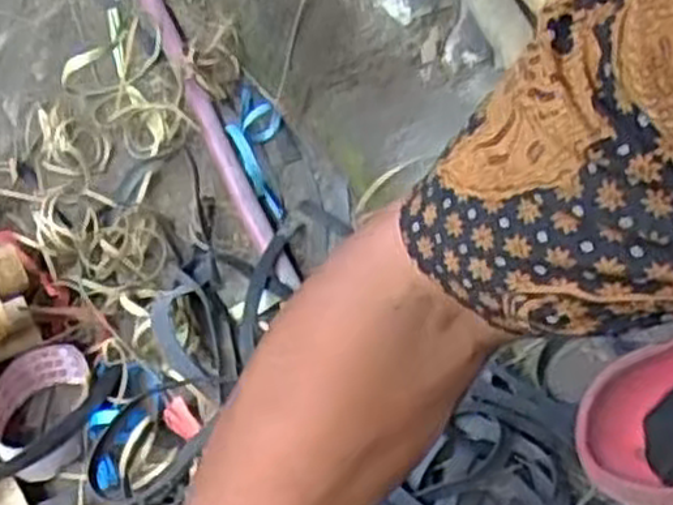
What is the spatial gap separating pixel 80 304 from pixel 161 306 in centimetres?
6.8

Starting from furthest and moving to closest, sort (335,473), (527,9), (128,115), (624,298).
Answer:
(128,115) → (527,9) → (335,473) → (624,298)

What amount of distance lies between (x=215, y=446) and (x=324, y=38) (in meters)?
0.502

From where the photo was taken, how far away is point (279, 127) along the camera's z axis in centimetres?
83.5

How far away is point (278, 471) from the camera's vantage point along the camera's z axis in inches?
16.01

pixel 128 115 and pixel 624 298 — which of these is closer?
pixel 624 298

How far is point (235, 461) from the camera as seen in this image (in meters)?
0.412

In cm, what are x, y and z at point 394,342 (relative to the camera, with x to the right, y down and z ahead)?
(2.2, 3.6, 39.5)

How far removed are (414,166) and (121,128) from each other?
0.259 metres

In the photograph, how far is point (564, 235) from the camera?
1.040ft

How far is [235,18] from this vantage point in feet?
2.846

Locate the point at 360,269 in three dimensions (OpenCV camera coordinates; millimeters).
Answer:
(9, 7, 396)

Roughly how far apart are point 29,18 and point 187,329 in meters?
0.377

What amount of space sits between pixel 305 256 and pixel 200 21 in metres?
0.266

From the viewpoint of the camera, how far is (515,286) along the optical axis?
1.117 feet

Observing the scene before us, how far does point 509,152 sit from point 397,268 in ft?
0.248

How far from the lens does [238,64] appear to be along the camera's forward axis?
883 millimetres

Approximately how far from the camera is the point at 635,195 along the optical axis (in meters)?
0.292

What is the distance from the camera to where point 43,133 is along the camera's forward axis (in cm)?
80.7

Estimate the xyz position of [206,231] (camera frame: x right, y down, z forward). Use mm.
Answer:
(-106, -17, 782)

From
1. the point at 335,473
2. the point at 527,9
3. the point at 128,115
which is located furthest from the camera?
the point at 128,115

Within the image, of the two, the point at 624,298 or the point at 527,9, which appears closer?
the point at 624,298
